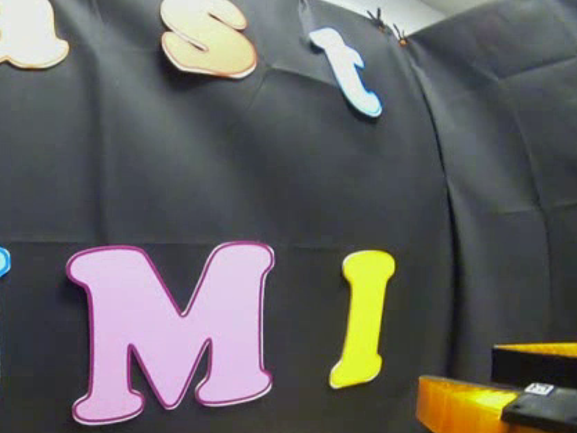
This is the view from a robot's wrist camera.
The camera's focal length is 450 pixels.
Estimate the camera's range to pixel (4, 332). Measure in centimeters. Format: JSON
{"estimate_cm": 41}

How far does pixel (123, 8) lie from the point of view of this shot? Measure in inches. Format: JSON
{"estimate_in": 23}

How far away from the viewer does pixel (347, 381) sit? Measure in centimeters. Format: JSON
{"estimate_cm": 73}

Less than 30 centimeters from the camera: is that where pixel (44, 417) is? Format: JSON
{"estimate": false}

